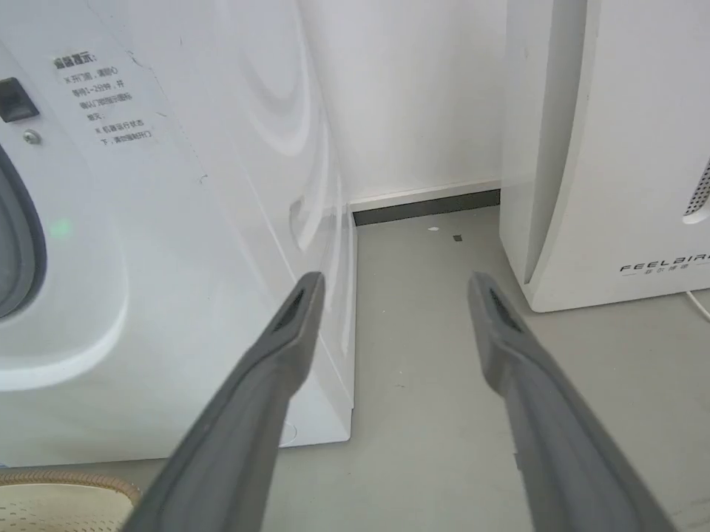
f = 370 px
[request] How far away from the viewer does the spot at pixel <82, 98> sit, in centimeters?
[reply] Somewhere near 19.6 centimeters.
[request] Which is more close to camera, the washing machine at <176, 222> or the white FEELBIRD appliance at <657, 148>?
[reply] It looks like the washing machine is nearer.
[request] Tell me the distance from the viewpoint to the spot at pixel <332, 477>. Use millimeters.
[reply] 480 millimeters from the camera.
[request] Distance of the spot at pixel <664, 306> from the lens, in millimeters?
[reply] About 531 millimeters from the camera.
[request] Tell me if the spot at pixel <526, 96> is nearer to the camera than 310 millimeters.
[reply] no
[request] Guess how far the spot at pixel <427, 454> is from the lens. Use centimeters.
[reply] Roughly 47.0 centimeters from the viewpoint.
